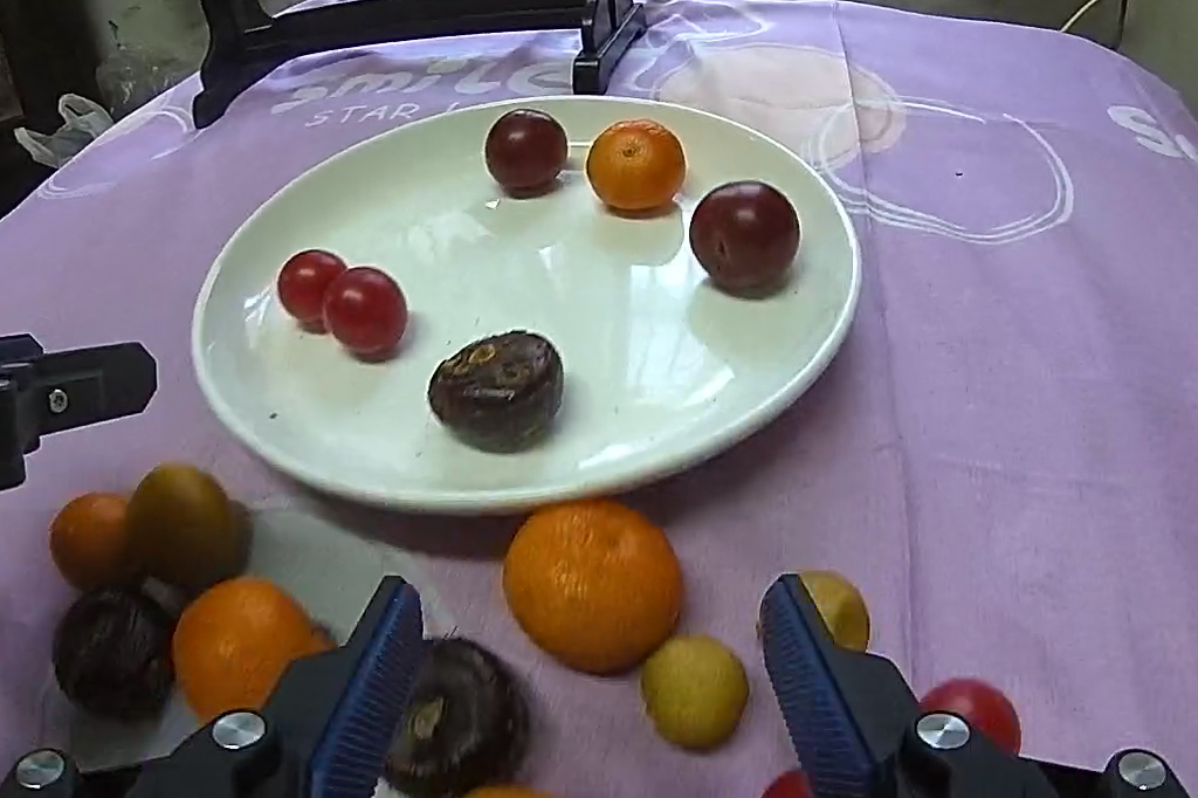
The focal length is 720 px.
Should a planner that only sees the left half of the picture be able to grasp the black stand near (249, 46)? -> Yes
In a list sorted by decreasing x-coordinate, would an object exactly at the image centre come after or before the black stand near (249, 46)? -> Before
